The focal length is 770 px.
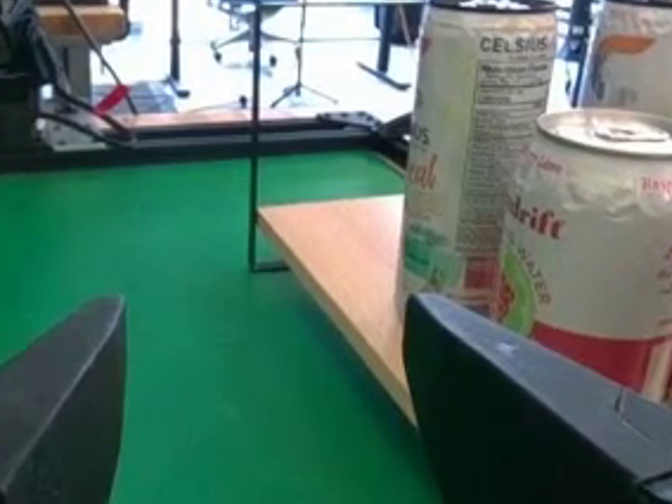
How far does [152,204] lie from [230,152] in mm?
142

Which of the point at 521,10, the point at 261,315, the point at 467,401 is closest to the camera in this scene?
the point at 467,401

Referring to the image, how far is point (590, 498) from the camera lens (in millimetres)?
71

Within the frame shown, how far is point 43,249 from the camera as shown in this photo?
542 millimetres

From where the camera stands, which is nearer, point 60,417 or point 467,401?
point 60,417

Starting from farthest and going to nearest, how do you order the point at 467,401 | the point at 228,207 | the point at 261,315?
the point at 228,207
the point at 261,315
the point at 467,401

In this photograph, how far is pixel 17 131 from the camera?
2.211ft

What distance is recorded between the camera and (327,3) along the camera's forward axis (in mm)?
3449

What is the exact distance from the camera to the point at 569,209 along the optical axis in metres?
0.268

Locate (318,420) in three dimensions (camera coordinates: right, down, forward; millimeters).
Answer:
(-10, 84, 397)

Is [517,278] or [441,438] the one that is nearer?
[441,438]

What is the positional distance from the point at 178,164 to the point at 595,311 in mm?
520

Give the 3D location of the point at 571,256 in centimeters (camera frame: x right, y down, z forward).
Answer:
(7.6, 0.1, 27.2)

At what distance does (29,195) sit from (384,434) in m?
0.399

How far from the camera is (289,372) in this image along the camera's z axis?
431mm

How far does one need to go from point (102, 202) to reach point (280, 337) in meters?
0.249

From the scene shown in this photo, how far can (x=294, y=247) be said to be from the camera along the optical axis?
475 mm

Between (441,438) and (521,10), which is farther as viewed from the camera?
(521,10)

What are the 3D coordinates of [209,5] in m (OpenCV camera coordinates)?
(-0.551, -1.070, 3.280)

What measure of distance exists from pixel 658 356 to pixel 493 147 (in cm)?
10.0

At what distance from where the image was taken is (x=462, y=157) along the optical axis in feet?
1.105

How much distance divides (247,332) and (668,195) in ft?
0.874

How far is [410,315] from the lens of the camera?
0.109 metres
